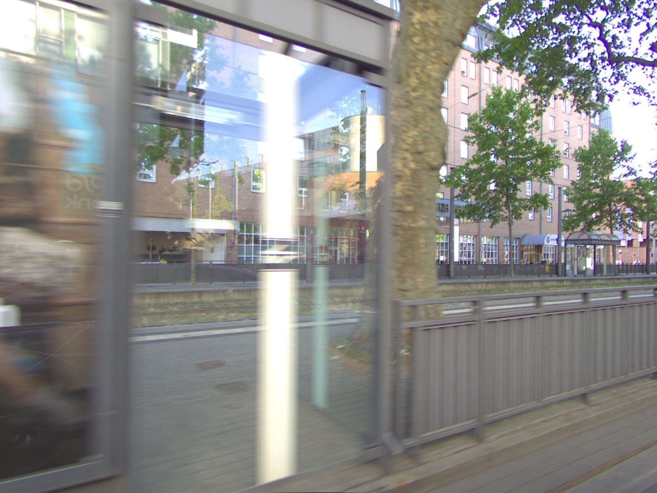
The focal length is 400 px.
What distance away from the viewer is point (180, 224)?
1.78m

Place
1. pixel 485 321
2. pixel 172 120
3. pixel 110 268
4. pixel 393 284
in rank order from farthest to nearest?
1. pixel 485 321
2. pixel 393 284
3. pixel 172 120
4. pixel 110 268

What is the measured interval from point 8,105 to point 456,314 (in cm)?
791

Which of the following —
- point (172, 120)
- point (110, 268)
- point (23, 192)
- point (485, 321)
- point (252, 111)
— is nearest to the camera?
point (23, 192)

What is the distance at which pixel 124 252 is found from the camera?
1.64 m

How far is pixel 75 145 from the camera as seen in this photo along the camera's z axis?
1532mm

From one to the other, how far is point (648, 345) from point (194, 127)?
16.4 feet

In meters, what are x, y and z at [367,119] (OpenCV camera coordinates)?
(0.24, -0.73, 2.45)

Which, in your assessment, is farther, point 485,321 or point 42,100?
point 485,321

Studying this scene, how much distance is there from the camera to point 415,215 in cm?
486

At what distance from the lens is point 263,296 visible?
44.2 feet

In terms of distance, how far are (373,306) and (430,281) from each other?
0.78 m

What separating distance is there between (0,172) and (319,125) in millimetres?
2047

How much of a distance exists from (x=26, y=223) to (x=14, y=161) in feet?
0.77

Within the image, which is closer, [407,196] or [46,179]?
[46,179]

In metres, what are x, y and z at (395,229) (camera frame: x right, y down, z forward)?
(0.80, -0.20, 4.87)

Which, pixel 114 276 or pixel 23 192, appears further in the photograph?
pixel 114 276

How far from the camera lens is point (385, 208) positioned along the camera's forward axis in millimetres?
2434

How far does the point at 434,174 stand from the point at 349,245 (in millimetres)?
29990

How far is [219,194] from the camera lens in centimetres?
2848

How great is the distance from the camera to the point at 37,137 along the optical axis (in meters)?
1.49

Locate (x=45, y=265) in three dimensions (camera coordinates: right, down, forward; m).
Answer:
(-1.06, 0.07, 1.49)

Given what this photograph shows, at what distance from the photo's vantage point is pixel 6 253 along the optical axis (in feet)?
4.49
